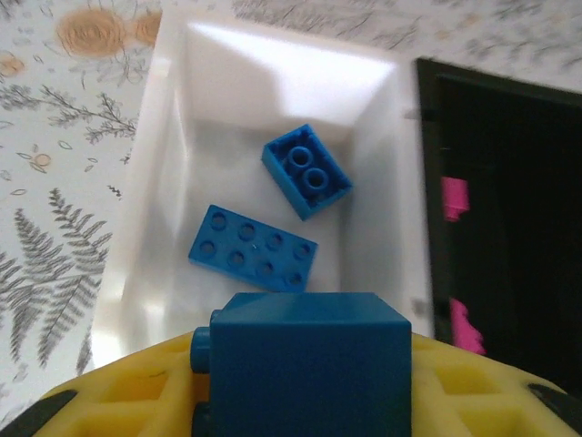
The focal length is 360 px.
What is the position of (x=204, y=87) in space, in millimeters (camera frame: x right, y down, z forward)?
(-48, -70, 187)

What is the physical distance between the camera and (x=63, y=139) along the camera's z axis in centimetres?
20.5

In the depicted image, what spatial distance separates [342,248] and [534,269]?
0.407 ft

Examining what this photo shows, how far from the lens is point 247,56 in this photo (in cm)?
17.0

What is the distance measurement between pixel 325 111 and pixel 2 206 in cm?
18.5

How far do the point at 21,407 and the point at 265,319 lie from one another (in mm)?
174

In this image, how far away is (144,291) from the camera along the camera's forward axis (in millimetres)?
140

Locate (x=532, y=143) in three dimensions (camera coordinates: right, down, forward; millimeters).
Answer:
(154, -49, 227)

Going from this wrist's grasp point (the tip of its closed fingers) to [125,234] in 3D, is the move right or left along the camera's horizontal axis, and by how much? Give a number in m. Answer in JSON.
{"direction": "left", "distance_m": 0.061}

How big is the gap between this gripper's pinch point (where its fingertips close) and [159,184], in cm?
8.6

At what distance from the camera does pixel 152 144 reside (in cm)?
13.6

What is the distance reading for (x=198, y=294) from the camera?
0.20 metres

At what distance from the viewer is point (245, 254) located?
0.18 m

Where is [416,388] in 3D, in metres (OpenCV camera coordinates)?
(0.022, 0.030, 0.063)

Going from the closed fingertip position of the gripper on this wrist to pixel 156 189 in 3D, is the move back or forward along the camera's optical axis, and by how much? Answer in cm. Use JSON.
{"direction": "forward", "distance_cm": 4.4}

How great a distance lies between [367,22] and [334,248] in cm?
19.1

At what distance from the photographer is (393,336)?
0.06 meters

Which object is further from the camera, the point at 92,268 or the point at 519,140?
the point at 519,140

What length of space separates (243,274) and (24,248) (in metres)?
0.12

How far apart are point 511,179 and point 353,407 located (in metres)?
0.24

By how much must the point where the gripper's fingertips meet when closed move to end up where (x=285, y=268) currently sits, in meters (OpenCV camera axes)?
(-0.006, -0.008, 0.094)

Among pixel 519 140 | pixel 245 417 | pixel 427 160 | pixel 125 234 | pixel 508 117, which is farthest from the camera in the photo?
pixel 519 140

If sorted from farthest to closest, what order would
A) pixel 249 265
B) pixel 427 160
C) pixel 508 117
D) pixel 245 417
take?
pixel 508 117, pixel 249 265, pixel 427 160, pixel 245 417

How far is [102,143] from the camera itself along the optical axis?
0.21 meters

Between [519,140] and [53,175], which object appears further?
[519,140]

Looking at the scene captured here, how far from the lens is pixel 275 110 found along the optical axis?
0.21 metres
